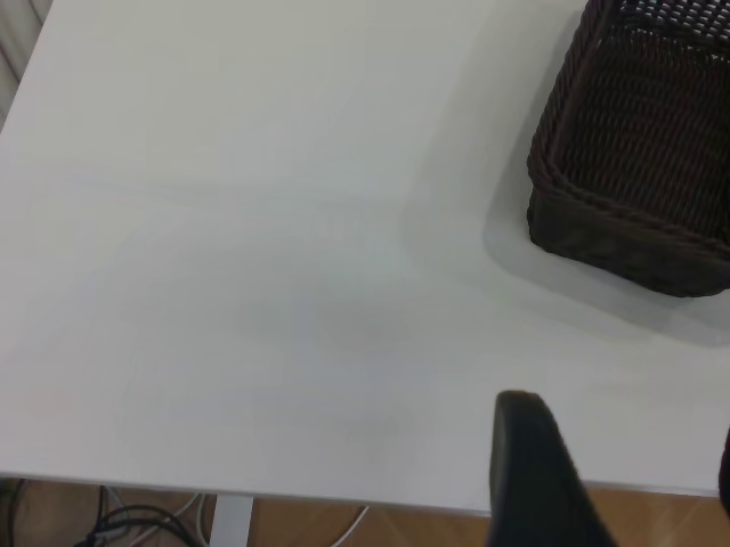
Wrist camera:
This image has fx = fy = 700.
Prompt: From the camera, how far is the point at (66, 52)? [inches] Number only.
Response: 24

Prompt: From the camera, how far is the point at (497, 121)? [inches] Number only.
Response: 23

Prompt: From the camera, how far is the point at (180, 383)? [inches] Number only.
Response: 19

Prompt: From the camera, how far is the point at (196, 38)? [inches] Number only.
Response: 24

Prompt: From the camera, how far is the point at (274, 206)? [inches] Number only.
Response: 21

Prompt: From the camera, how far is the point at (479, 104)? [inches] Number only.
Response: 24

Prompt: distance camera the point at (124, 180)
[inches] Number only.
Response: 22

Prompt: Roughly how far is the point at (274, 206) from the point at (66, 52) in the actual scene? [inches] Number only.
Response: 9

